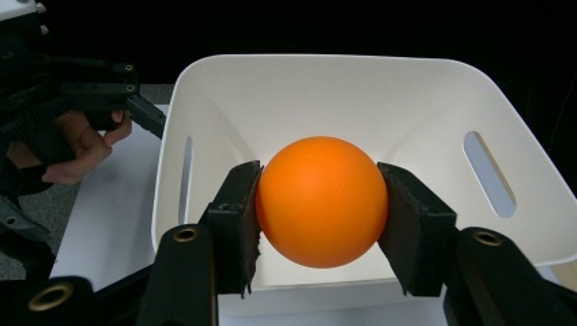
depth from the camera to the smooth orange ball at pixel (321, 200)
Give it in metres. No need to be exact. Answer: 0.07 metres.
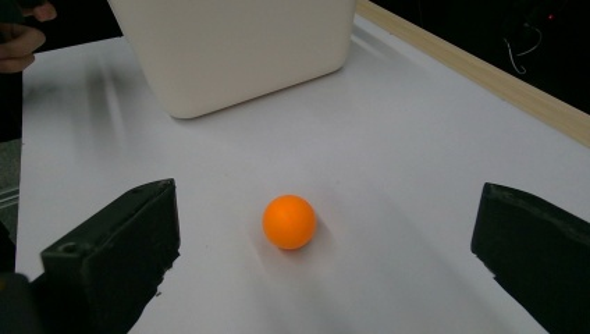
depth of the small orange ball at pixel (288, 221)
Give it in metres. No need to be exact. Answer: 0.21 metres.
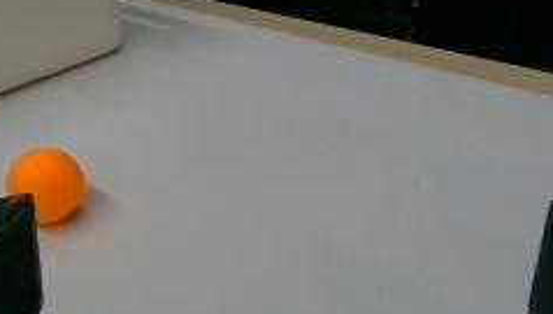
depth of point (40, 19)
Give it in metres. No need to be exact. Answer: 0.40 metres.
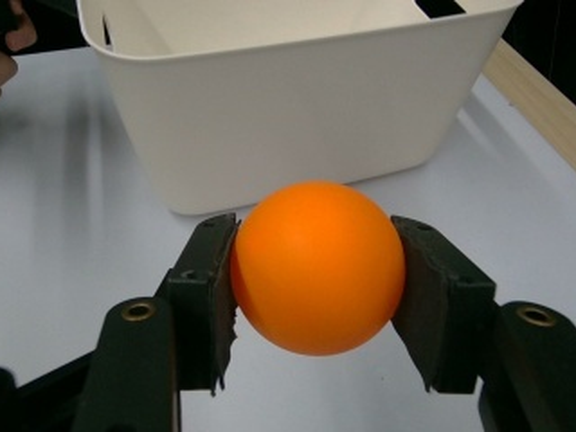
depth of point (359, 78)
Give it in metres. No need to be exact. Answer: 0.23 metres.
